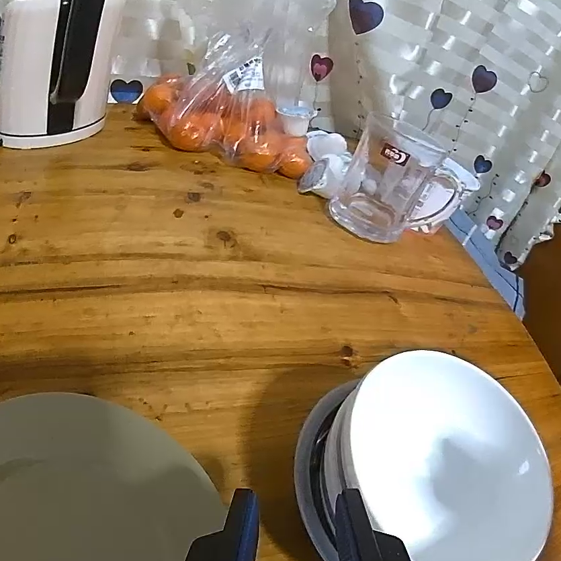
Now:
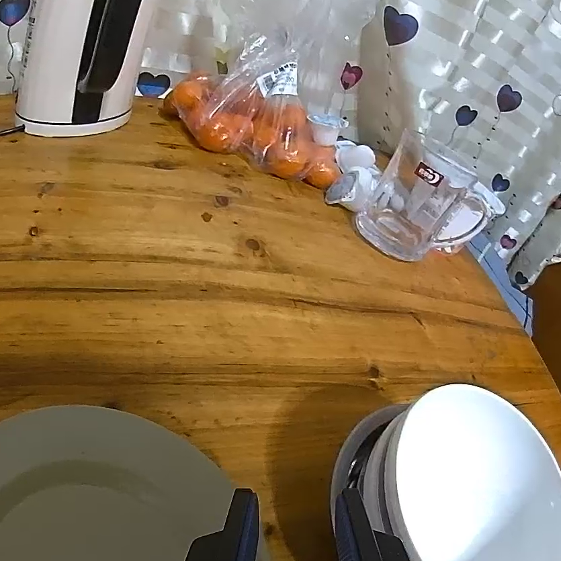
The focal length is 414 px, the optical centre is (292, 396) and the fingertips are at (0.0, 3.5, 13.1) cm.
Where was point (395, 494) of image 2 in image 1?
[350, 462]
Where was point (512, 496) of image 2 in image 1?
[485, 461]
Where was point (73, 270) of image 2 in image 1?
[49, 272]
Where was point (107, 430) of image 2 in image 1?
[80, 417]
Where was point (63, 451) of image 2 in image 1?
[35, 437]
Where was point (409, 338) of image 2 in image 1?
[384, 317]
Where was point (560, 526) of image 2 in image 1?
[538, 491]
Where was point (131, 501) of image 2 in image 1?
[100, 482]
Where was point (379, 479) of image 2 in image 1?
[337, 449]
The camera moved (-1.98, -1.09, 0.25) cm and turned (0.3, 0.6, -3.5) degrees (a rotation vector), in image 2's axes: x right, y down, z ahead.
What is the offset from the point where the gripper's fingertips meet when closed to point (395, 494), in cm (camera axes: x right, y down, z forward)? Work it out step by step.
In image 1: (350, 462)
Lens distortion: small
Corrected for the turn = (350, 462) rotated by (-0.3, -0.6, 3.5) degrees = (341, 467)
Parallax in x = 341 - 395 = -54 px
Pixels from centre = 341 - 292 = 49 px
Depth = (focal length * move right - pixels from centre * move ahead) / parallax = (414 * (-1.98) - 49 * 0.25) / (-54) = (-819.72 - 12.25) / (-54) = -831.97 / (-54) = 15.4 cm
Right of the camera ≈ 4.0 cm
Down from the camera ≈ 3.8 cm
Offset = (right, down, depth) - fingertips = (4.0, 3.8, 15.4) - (0.0, 3.5, 13.1) = (4.0, 0.3, 2.3) cm
Between the fingers? no
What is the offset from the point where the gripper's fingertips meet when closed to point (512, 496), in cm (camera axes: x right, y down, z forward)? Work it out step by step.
In image 1: (485, 461)
Lens distortion: too large to triangulate
Depth by eye ≈ 17.4 cm
Right of the camera ≈ 10.6 cm
Down from the camera ≈ 4.8 cm
Offset = (right, down, depth) - fingertips = (10.6, 4.8, 17.4) - (0.0, 3.5, 13.1) = (10.6, 1.3, 4.3) cm
Between the fingers? no
